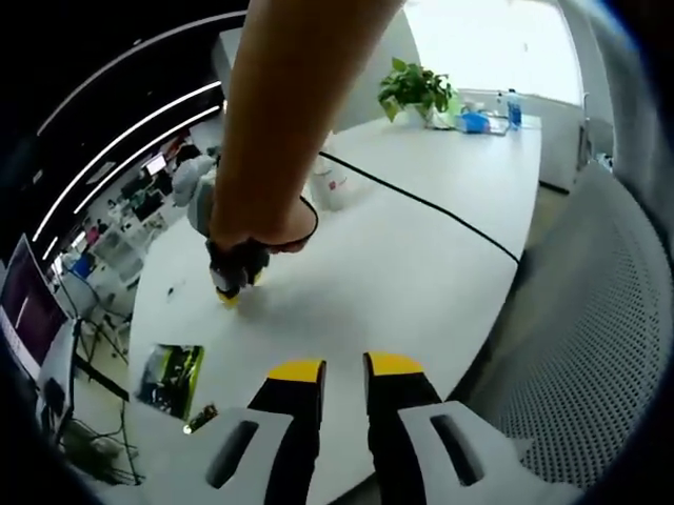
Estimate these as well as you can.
Question: How far is the spot at pixel <248, 201> from where the picture was taken? In cm, please. Just the number.
Answer: 14.5

Question: How far into the scene is the spot at pixel <413, 168>, counting from the camera? In cm, please. Just the number.
Answer: 51.4

Question: Estimate the true distance between the spot at pixel <192, 106> and the spot at pixel <488, 209>. In cm, please. Just the number.
Answer: 575.7

Question: The spot at pixel <242, 197> vs the spot at pixel <192, 106>: is the first one nearer the camera?
Answer: Yes

Question: Could you work out the distance between the spot at pixel <425, 297> and the spot at pixel <325, 229>? In cm, please. Just the number.
Answer: 22.1

Question: Answer this for the image: the spot at pixel <325, 229> closer to the camera than the spot at pixel <425, 297>?
Answer: No

Question: how far apart the spot at pixel <248, 201> and the spot at pixel <242, 197>
In cm, please. Just the number.
Answer: 0.5

Question: I'd like the distance from the camera to the spot at pixel <488, 209>. In cm, please. Just the number.
Answer: 31.1

